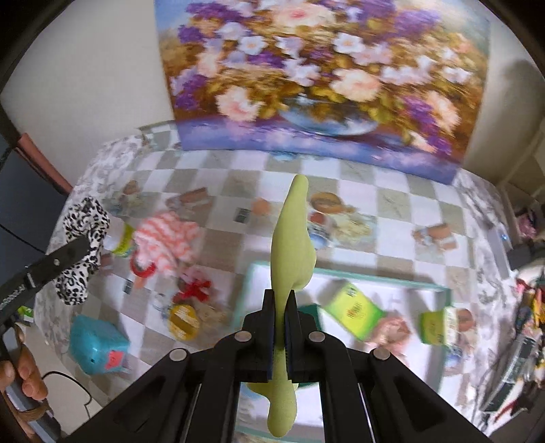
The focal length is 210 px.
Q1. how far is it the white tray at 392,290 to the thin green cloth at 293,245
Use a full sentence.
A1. The distance from the white tray at 392,290 to the thin green cloth at 293,245 is 21.9 centimeters.

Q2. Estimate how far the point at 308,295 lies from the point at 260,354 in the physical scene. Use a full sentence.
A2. distance from the point at 260,354 to the point at 308,295 is roughly 20.6 centimeters

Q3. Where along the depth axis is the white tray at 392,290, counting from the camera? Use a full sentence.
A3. In camera coordinates, the white tray at 392,290 has a depth of 25.8 centimeters.

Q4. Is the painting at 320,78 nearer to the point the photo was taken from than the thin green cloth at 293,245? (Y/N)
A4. N

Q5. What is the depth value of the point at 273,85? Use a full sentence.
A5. The z-distance from the camera to the point at 273,85 is 27.6 centimeters.

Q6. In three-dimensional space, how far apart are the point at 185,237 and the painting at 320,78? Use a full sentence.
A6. A straight line from the point at 185,237 to the painting at 320,78 would be 33.2 centimeters long.

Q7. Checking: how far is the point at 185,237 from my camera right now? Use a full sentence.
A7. By my estimate, the point at 185,237 is 30.7 centimeters from the camera.

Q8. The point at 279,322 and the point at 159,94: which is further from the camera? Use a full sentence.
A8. Of the two, the point at 279,322 and the point at 159,94, the farther is the point at 159,94.

